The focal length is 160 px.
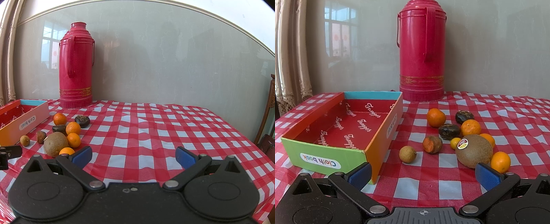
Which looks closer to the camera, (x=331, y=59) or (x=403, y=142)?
(x=403, y=142)

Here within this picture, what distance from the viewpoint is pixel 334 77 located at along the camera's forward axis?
0.66m

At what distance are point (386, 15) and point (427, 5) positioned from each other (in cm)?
23.0

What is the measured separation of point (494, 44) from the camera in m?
0.53

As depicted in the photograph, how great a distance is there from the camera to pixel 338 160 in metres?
0.18

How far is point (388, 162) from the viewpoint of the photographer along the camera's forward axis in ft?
0.78

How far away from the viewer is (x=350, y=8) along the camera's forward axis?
0.54 meters

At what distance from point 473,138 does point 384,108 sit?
0.830 ft

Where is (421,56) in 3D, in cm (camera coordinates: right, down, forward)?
(2.5, -16.0, 43.7)

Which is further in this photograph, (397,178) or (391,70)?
(391,70)

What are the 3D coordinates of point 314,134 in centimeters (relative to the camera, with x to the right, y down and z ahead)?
(-20.7, 4.2, 28.3)

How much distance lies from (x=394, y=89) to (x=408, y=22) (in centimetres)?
30.0

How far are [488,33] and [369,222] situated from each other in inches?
26.19

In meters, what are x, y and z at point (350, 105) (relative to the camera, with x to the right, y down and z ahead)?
(-0.171, -0.021, 0.415)

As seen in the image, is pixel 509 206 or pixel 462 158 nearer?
pixel 509 206

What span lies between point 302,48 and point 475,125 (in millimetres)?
761

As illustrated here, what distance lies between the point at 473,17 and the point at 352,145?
1.955 feet

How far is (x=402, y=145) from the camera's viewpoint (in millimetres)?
280

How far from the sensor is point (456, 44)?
0.55 m

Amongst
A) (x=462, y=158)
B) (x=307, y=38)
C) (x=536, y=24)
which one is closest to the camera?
(x=462, y=158)

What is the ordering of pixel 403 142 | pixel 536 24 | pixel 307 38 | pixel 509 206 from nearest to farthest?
pixel 509 206 < pixel 403 142 < pixel 536 24 < pixel 307 38

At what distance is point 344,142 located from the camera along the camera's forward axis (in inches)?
11.22

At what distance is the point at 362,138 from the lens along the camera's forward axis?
0.30 meters
